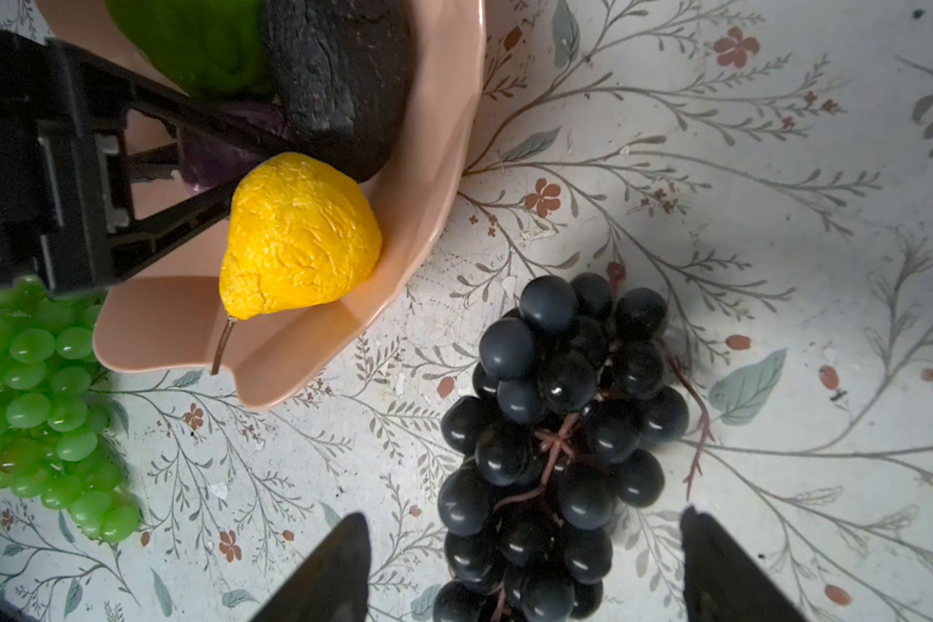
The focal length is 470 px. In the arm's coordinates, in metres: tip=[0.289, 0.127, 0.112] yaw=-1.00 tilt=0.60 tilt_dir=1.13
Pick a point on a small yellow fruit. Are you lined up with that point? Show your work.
Small yellow fruit: pixel (306, 240)
Where the gripper would land if lowered straight down: (598, 451)
Offset right in the picture: about -0.097 m
Offset up in the picture: about 0.065 m
Picture right, in the arm's axes = (cos(yaw), sin(yaw)) = (cos(-1.00), sin(-1.00)) = (0.540, -0.841)
Picture up, in the arm's axes = (-sin(yaw), cos(yaw)) = (0.841, 0.540)
Move = offset right * picture right + offset up * picture up = -0.097 * (0.540, -0.841) + 0.065 * (0.841, 0.540) = (0.002, 0.117) m
Target = tip + move = (0.289, 0.127) + (0.002, 0.117) = (0.291, 0.244) m
Distance to move = sqrt(0.002^2 + 0.117^2) = 0.117 m
Lined up (within 0.02 m)? 0.117 >= 0.02, so no
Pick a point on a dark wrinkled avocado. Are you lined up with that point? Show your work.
Dark wrinkled avocado: pixel (334, 9)
Where the gripper would land if lowered straight down: (598, 451)
Offset right in the picture: about -0.095 m
Offset up in the picture: about 0.145 m
Picture right, in the arm's axes = (cos(yaw), sin(yaw)) = (cos(-1.00), sin(-1.00)) = (0.540, -0.841)
Picture up, in the arm's axes = (-sin(yaw), cos(yaw)) = (0.841, 0.540)
Move = offset right * picture right + offset up * picture up = -0.095 * (0.540, -0.841) + 0.145 * (0.841, 0.540) = (0.071, 0.158) m
Target = tip + move = (0.289, 0.127) + (0.071, 0.158) = (0.360, 0.285) m
Distance to move = sqrt(0.071^2 + 0.158^2) = 0.173 m
Lined up (within 0.02 m)? 0.173 >= 0.02, so no
